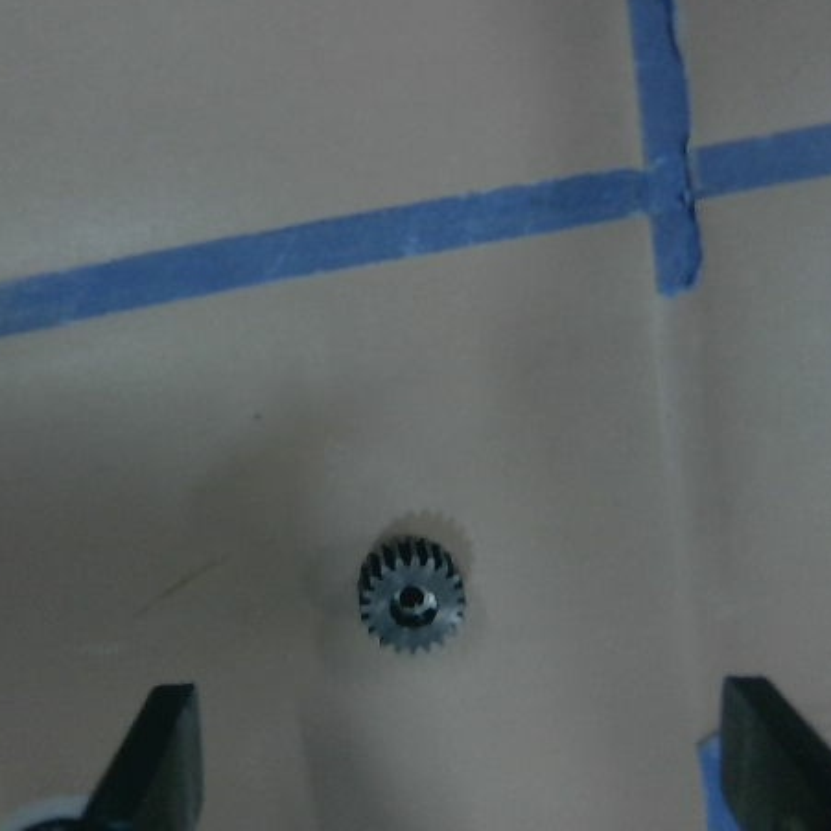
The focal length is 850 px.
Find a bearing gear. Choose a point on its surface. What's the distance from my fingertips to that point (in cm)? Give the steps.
Where the fingertips would meet: pixel (454, 698), depth ≈ 16.0 cm
Bearing gear: pixel (409, 581), depth ≈ 17.7 cm
Ahead = object depth - fingertip depth = 17.7 - 16.0 = 1.7 cm
Right of the fingertips ≈ -0.8 cm
Down from the fingertips ≈ -1.8 cm
Straight-line distance = √(ahead² + right² + down²) = √(1.7² + (-0.8)² + (-1.8)²) = 2.6 cm
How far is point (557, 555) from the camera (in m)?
0.185
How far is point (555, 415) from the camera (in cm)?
17.7
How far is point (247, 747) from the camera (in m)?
0.189
